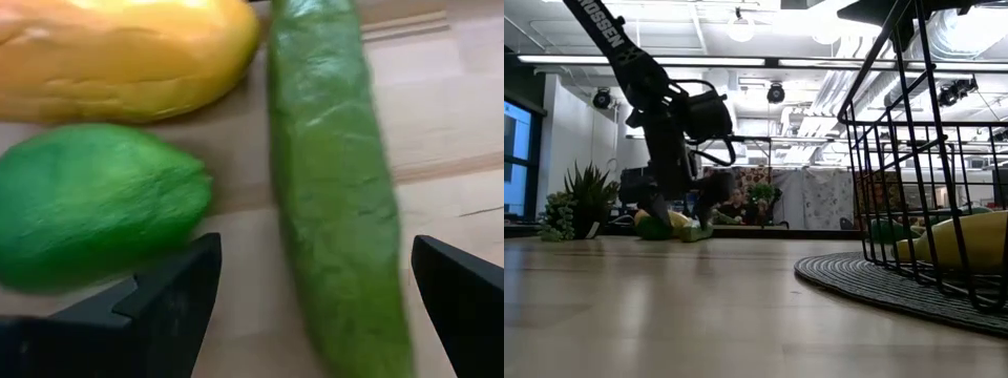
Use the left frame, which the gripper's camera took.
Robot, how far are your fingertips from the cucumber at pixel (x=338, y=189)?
The distance from the fingertips to the cucumber at pixel (x=338, y=189) is 2.2 centimetres.

